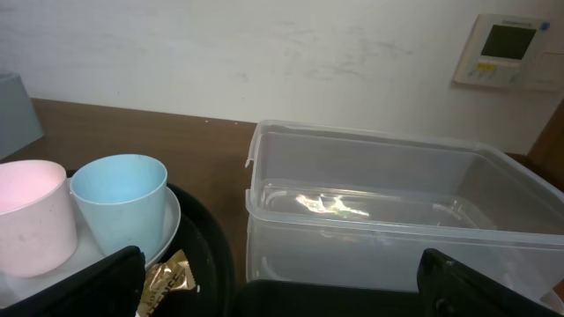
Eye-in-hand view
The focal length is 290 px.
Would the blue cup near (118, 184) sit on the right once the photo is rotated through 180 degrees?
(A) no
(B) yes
(B) yes

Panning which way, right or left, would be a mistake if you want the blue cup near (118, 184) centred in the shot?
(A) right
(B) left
(A) right

